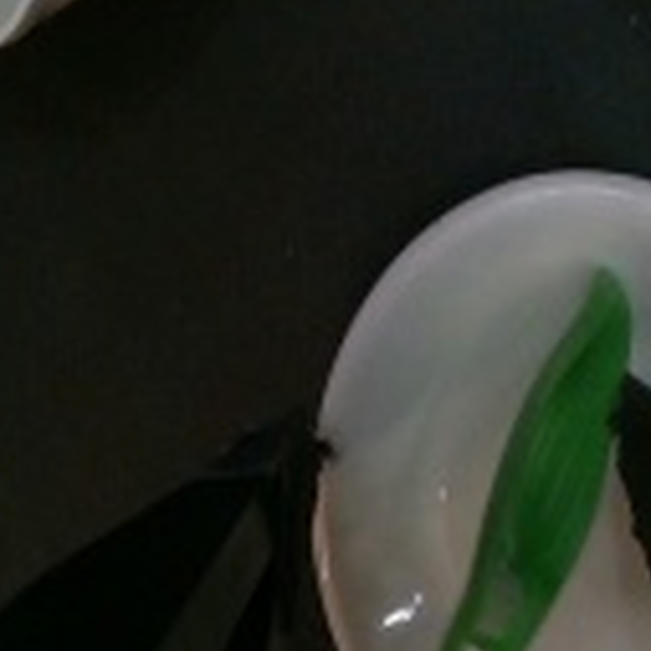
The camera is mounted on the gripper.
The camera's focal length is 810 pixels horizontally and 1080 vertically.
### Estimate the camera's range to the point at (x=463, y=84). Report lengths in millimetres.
roughly 150 millimetres

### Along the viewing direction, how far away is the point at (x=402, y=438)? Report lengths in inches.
roughly 6.1 inches

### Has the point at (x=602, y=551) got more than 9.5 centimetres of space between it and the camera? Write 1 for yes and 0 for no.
1

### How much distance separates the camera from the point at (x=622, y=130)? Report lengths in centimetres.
roughly 14.2 centimetres

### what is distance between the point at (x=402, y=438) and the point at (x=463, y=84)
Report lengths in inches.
roughly 2.0 inches

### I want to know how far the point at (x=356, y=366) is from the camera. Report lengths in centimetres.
roughly 15.1 centimetres

